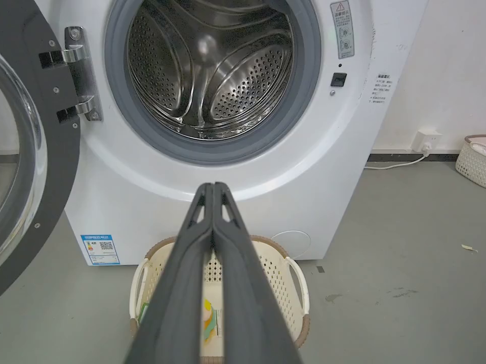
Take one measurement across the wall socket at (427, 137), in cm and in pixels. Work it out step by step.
Physical size ~ 10.7 cm
Endpoints: (420, 152), (432, 129)
Size in pixels = sqrt((432 - 420)**2 + (152 - 129)**2) = 26 px
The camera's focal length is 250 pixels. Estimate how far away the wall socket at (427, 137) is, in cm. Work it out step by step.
Depth = focal length * physical size / size in pixels = 250 * 10.7 / 26 = 102.9 cm
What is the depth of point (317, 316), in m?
0.553
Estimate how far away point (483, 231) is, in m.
0.772
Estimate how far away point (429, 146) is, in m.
1.044
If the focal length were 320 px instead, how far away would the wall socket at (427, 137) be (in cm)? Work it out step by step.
Depth = focal length * physical size / size in pixels = 320 * 10.7 / 26 = 131.7 cm
